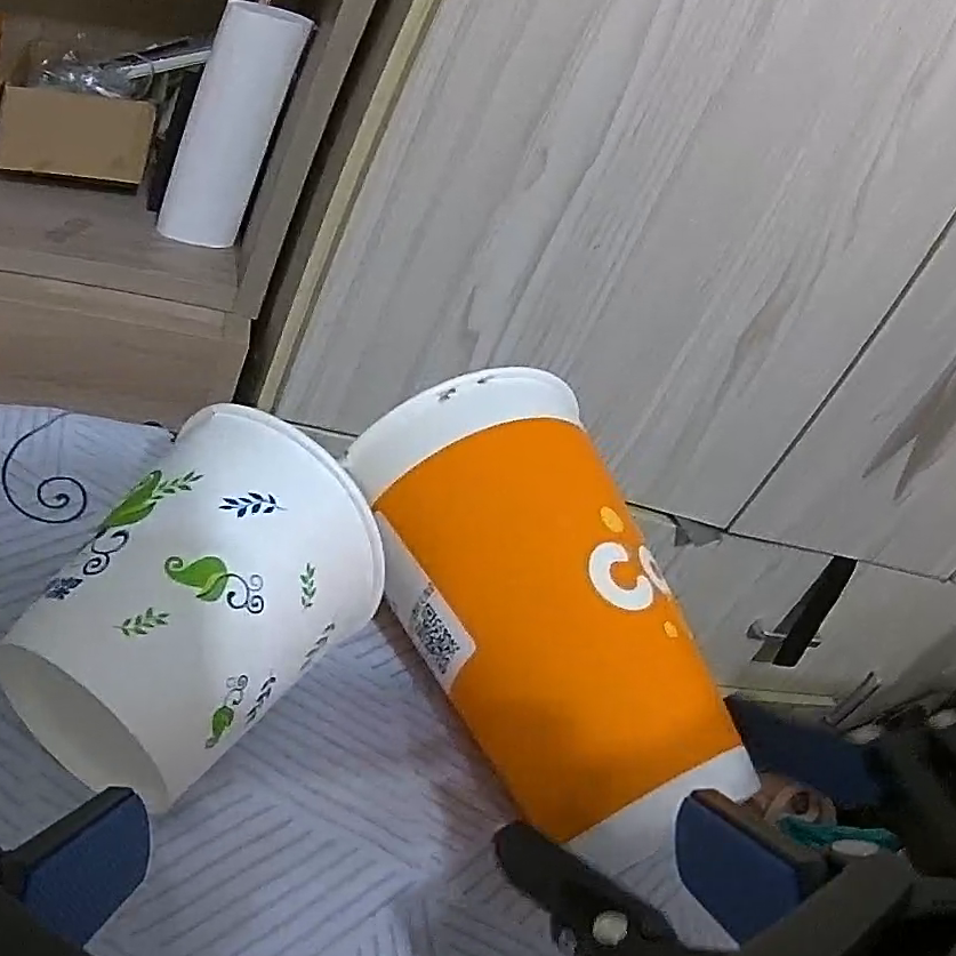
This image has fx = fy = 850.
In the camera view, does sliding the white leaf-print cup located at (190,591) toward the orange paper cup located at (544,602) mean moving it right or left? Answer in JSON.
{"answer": "right"}
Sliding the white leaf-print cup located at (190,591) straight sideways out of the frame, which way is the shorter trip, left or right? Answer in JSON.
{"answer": "left"}
